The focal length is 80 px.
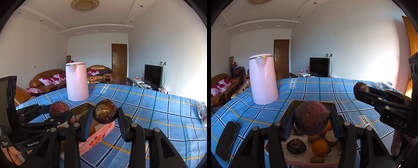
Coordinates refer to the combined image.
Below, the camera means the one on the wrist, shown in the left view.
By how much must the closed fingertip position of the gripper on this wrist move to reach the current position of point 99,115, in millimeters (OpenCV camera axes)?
(-8, 0, -23)

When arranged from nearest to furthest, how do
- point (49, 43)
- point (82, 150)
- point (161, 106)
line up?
1. point (82, 150)
2. point (161, 106)
3. point (49, 43)

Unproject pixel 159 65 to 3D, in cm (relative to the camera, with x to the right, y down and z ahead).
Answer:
(121.9, -52.6, 139.7)

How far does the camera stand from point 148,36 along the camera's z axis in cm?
169.2

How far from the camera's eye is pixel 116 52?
4064mm

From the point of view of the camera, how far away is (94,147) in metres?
0.171

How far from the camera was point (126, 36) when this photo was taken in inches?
145.37

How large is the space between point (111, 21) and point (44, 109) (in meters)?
3.780

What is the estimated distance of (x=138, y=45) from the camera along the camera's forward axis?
2525 millimetres

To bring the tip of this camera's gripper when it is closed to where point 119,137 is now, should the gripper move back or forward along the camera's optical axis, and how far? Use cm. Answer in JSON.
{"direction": "forward", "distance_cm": 7.1}

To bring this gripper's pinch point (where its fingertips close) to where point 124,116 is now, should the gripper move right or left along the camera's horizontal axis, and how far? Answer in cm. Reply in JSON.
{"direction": "right", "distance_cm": 2.3}

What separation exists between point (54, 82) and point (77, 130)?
8.644ft

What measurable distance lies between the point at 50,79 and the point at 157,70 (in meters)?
2.890

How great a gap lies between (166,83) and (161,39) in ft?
3.218

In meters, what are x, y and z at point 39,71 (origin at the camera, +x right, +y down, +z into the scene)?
(-2.481, -0.691, 2.206)

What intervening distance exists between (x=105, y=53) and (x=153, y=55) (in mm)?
2909

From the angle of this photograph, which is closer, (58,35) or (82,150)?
(82,150)

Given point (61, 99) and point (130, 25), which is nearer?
point (61, 99)

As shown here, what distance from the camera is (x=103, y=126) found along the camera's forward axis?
19.6cm

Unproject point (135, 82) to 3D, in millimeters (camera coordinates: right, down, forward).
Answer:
(874, -181, 2136)

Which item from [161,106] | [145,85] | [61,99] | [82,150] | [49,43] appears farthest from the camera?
[49,43]

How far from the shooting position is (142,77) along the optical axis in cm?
234.2

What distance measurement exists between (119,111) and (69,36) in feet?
16.599

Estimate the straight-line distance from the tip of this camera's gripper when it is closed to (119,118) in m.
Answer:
0.036

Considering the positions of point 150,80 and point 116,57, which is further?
point 116,57

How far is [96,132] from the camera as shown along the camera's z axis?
172mm

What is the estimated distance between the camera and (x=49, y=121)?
3.85 inches
